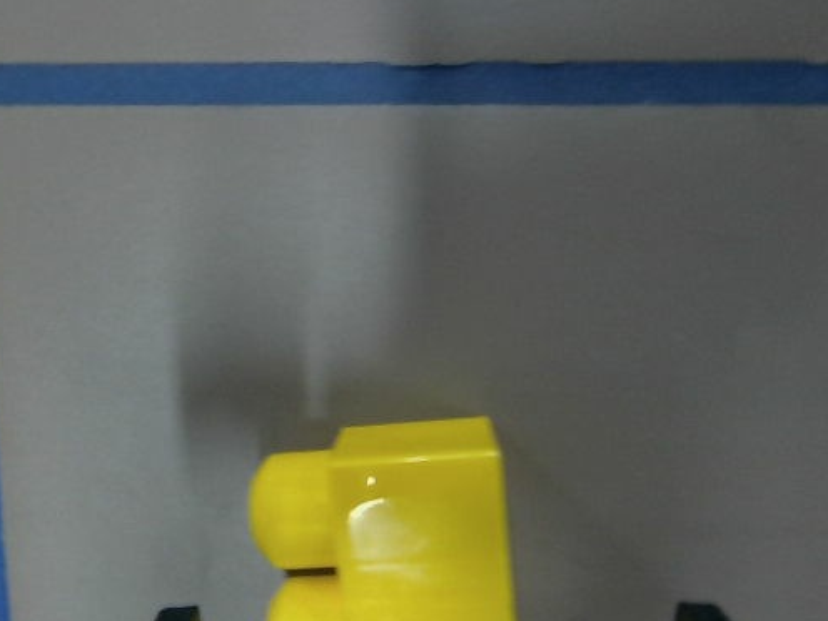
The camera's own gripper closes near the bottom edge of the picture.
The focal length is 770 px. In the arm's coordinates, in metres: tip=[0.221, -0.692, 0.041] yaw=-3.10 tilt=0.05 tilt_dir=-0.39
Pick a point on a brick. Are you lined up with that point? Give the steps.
Brick: at (404, 576)
Spot straight below the gripper: (441, 602)
Gap right in the image ≈ -0.008 m
Gap up in the image ≈ 0.007 m
Image right, in the arm's axes = (cos(yaw), sin(yaw)) = (cos(-3.10), sin(-3.10)) = (-0.999, -0.042)
Image up, in the arm's axes = (-sin(yaw), cos(yaw)) = (0.042, -0.999)
Move = gap right × image right + gap up × image up = -0.008 × (-0.999, -0.042) + 0.007 × (0.042, -0.999) = (0.008, -0.007) m
Goal = tip + move = (0.221, -0.692) + (0.008, -0.007) = (0.229, -0.699) m
Length of the move = √(0.008² + (-0.007)²) = 0.011 m
Lined up (within 0.02 m)? 0.011 < 0.02, so yes
